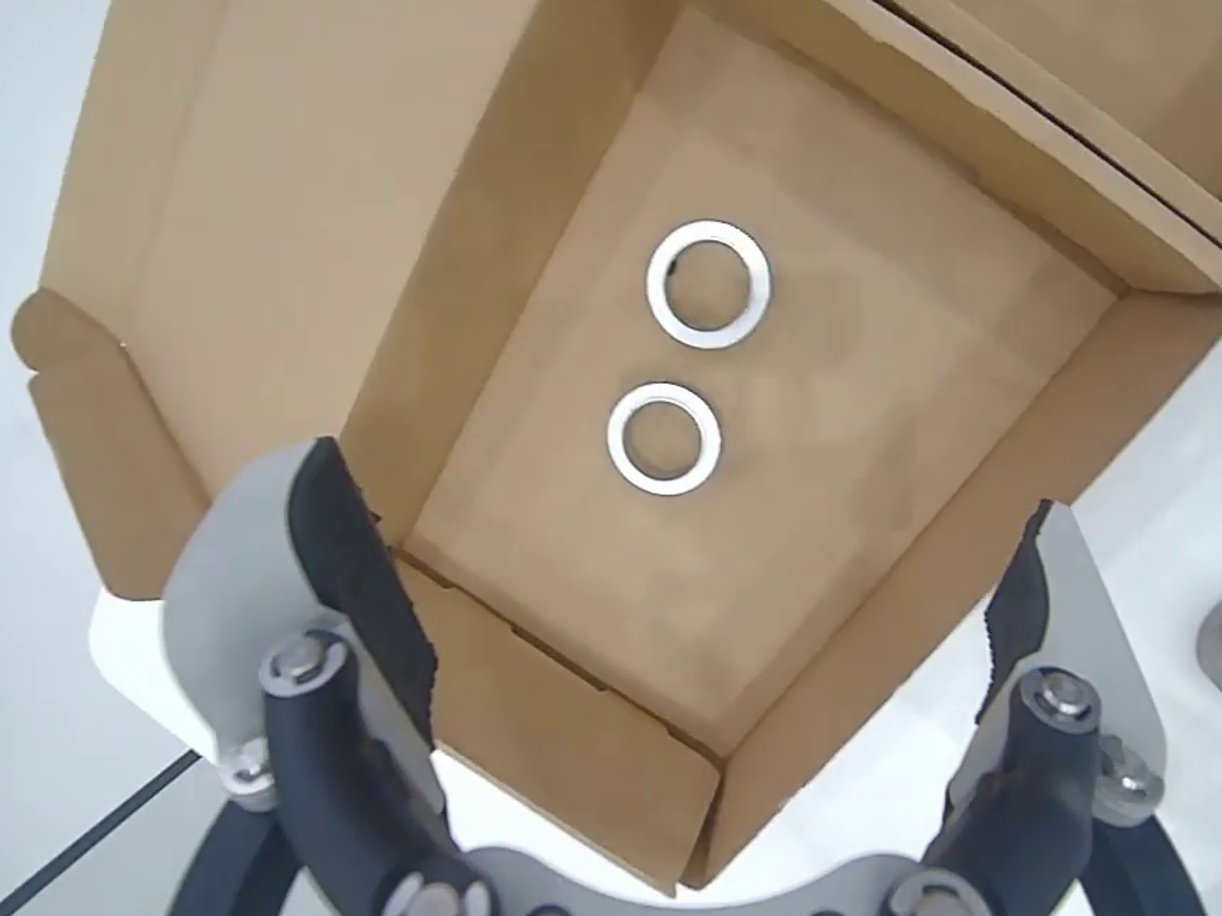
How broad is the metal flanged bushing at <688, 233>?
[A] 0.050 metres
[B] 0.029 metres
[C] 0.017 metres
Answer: A
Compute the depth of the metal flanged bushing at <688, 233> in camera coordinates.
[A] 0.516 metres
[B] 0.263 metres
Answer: B
